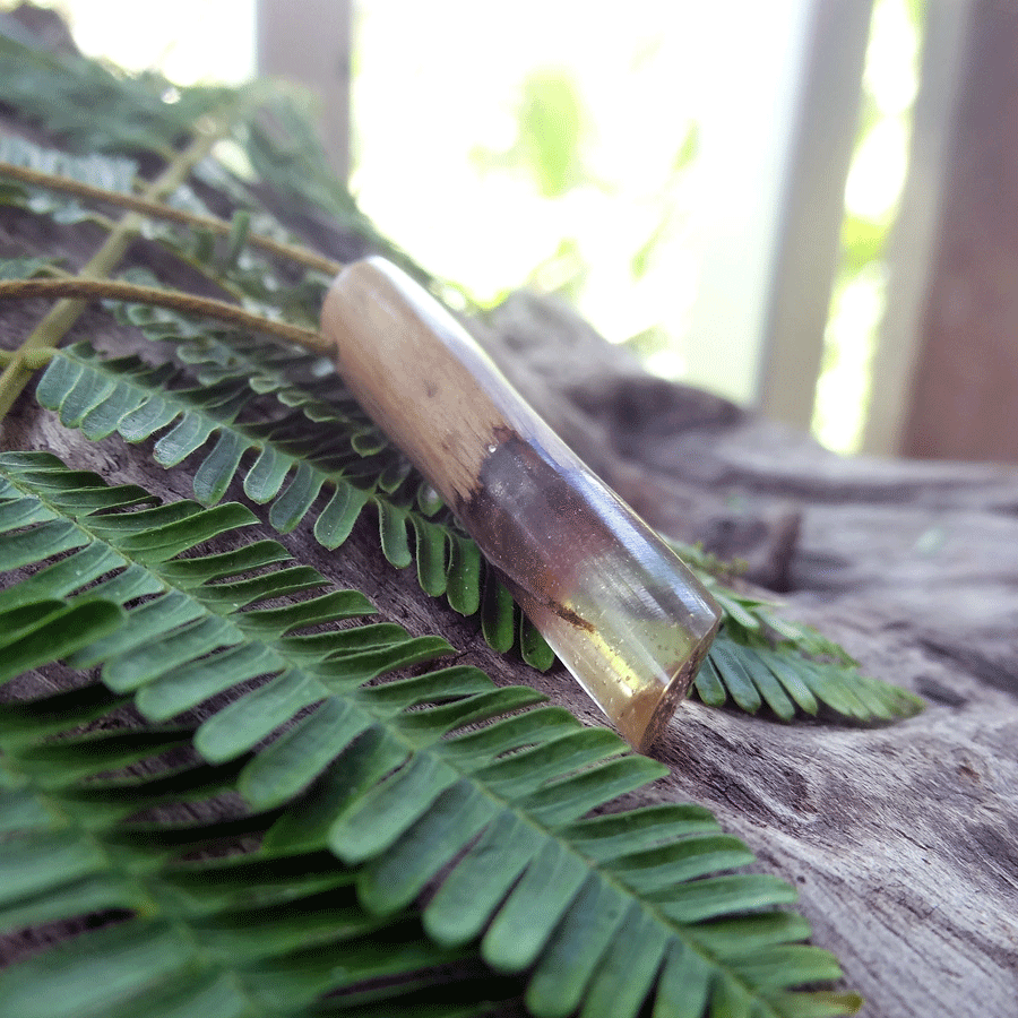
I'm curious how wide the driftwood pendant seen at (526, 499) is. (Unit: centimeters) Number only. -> 1.0
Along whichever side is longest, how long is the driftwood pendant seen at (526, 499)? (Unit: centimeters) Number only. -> 4.3
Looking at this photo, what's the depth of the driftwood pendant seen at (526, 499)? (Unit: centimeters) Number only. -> 9.4
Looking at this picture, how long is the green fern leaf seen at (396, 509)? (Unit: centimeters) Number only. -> 8.1
